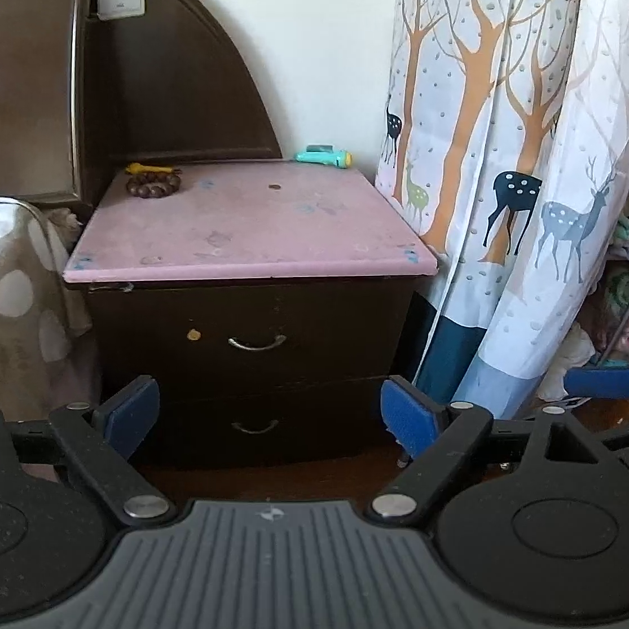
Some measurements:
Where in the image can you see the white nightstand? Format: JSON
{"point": null}

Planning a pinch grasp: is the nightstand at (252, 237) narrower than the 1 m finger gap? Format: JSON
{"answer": true}

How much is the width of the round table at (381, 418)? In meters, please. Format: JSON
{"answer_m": null}

